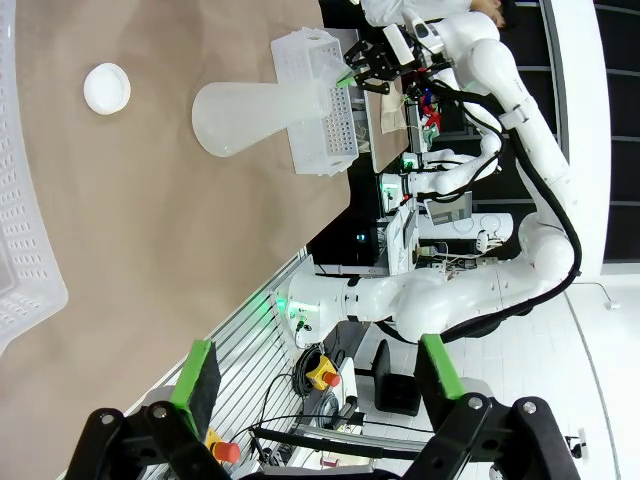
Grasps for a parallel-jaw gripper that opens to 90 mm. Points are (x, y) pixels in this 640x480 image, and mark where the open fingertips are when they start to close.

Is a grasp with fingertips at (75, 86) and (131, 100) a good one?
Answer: Yes

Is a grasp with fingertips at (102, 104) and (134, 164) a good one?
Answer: No

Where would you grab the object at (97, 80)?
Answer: [[92, 59], [120, 120]]

